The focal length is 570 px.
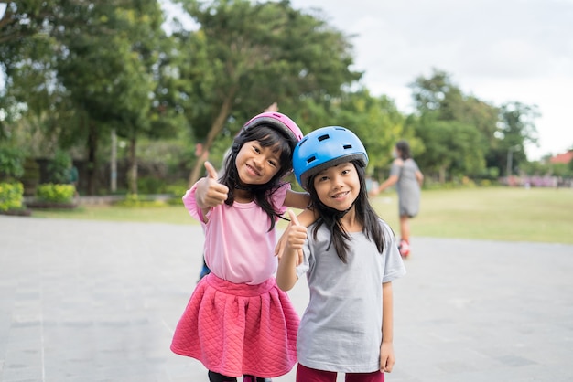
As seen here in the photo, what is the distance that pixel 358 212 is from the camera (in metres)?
2.17

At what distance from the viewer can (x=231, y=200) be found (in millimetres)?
2258

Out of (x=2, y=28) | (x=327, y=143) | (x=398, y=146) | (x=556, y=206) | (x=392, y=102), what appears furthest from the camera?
(x=392, y=102)

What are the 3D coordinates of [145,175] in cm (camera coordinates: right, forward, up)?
(-835, 3362, 95)

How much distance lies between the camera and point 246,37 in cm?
2264

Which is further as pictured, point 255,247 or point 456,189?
point 456,189

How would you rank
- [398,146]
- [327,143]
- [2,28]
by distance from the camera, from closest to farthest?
[327,143]
[398,146]
[2,28]

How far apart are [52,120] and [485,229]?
15642 millimetres

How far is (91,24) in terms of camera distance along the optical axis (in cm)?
1384

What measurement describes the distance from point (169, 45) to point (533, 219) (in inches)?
504

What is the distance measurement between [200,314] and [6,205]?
13162 millimetres

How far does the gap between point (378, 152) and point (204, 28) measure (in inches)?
674

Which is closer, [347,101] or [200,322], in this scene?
[200,322]

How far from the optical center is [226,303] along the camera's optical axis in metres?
2.22

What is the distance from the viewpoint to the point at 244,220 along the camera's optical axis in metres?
2.26

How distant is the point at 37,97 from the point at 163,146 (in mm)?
16514

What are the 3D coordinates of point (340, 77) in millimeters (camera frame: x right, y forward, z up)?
(2273, 23781, 4757)

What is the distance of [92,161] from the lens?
936 inches

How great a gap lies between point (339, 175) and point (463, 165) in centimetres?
5929

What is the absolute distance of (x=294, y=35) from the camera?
898 inches

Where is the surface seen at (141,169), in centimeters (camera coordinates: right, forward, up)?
(-853, 3350, 126)

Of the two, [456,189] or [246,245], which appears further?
[456,189]

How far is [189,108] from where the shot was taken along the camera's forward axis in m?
21.5
